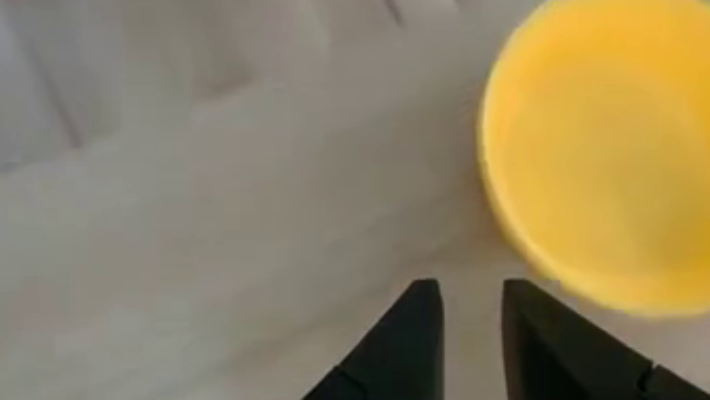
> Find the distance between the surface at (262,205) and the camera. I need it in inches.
about 10.7 inches
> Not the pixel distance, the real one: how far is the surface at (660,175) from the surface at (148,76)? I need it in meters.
about 0.304 meters
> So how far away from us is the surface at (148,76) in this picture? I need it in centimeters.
about 42.9 centimeters
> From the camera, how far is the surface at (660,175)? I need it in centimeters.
about 26.2 centimeters
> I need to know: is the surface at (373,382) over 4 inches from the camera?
no
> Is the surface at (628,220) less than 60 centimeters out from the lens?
yes
